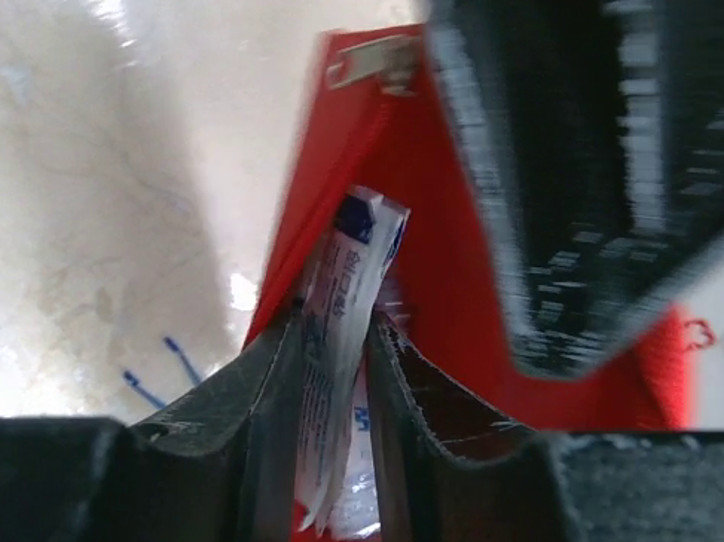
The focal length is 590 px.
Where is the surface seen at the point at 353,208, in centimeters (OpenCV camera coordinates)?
(-0.2, -1.4, 13.2)

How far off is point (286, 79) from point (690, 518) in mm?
338

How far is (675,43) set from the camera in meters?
0.07

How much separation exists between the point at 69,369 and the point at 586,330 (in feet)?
0.91

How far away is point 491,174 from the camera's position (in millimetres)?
91

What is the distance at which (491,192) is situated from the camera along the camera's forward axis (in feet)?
0.30

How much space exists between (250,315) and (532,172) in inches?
10.72

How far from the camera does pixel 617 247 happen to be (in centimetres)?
9.1

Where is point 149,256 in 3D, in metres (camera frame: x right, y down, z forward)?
(-0.115, -0.008, 0.312)

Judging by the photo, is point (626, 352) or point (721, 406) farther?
point (721, 406)

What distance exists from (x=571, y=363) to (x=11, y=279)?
0.899ft

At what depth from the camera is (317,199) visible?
0.12m

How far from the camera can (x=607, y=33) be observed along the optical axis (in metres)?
0.07

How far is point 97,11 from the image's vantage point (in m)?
0.28

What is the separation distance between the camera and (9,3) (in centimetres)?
26.6

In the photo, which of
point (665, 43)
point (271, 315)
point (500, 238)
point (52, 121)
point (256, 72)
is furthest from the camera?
point (256, 72)

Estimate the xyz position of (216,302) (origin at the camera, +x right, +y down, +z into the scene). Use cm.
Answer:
(-8.4, 1.8, 33.3)

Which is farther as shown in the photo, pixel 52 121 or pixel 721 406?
pixel 721 406

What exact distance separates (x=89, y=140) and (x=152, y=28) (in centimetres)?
6.8

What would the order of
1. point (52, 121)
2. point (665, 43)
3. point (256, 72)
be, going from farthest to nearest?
point (256, 72) > point (52, 121) > point (665, 43)

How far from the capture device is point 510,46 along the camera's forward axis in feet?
0.27

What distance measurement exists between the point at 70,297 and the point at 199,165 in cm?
9.7

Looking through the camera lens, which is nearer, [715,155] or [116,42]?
[715,155]
